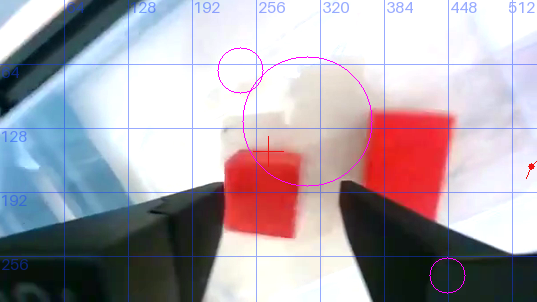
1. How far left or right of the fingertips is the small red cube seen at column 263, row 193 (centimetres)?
Maybe 0.7 centimetres left.
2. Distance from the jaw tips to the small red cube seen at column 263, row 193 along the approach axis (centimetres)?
Roughly 1.7 centimetres ahead of the tips.
